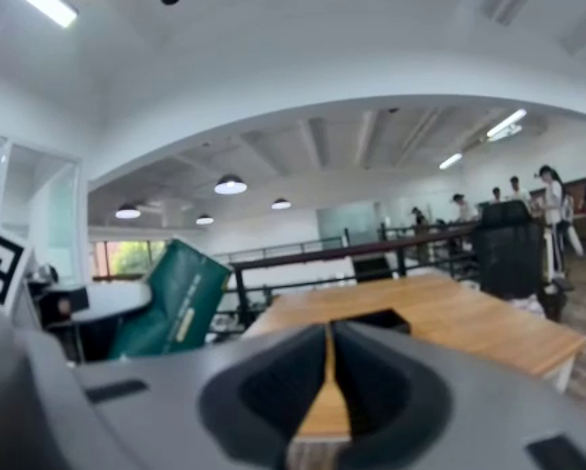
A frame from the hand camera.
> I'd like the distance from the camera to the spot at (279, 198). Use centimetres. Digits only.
646
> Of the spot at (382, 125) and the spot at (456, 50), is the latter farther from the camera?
no
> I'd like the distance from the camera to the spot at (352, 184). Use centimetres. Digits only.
594
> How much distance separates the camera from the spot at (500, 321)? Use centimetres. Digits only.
40
